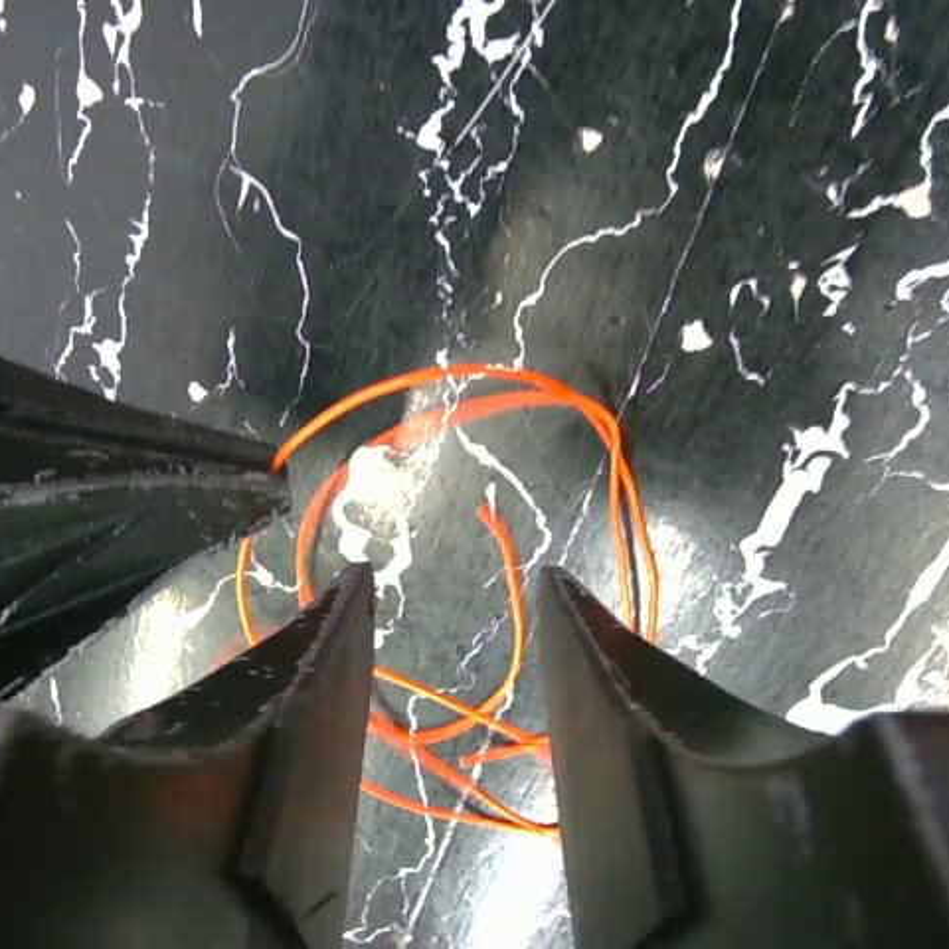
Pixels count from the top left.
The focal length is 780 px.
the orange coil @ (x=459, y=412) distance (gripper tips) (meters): 0.060
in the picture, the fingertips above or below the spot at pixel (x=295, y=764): above
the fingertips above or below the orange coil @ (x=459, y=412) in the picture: below
